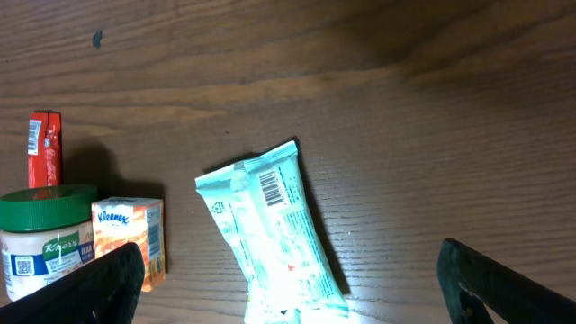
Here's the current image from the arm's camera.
Which way to the barcode at pixel x=268, y=178 from the tool tip, left or right?
left

Does the green lid at pixel x=45, y=208 lie closer than 400 millimetres to the tips of the claw? True or false?
true

Need the left-right offset of the packet at pixel x=45, y=126 wrt the fingertips. [millimeters] Leave out the unit. Positive means right.
-225

From this vantage point, how far off is the barcode at pixel x=268, y=178? [millimeters] Leave out the unit.
213

